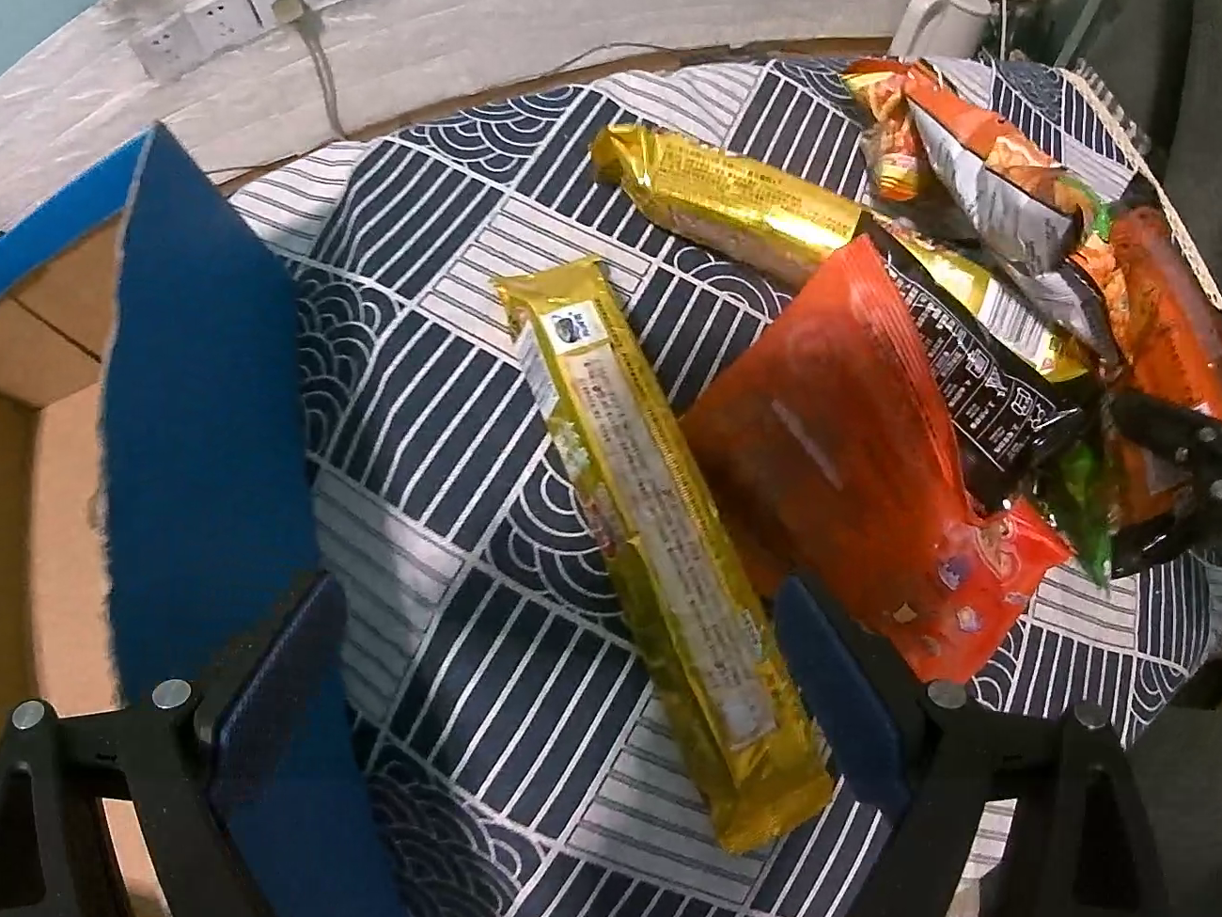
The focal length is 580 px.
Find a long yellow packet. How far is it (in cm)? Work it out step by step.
Pixel: (656, 550)
Edge pixels: (609, 571), (723, 524)
Size in pixels = √((723 - 609)² + (571 - 524)²) = 123 px
True size ≈ 3.9 cm
Depth = focal length · true size / size in pixels = 580 · 3.9 / 123 = 18.4 cm
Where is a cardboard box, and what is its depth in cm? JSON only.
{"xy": [205, 381], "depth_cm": 14.9}
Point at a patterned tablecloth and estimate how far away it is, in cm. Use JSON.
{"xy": [468, 682], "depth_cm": 17.3}
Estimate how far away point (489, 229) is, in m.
0.24
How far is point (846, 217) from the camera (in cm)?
18.4
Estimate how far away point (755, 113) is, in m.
0.26
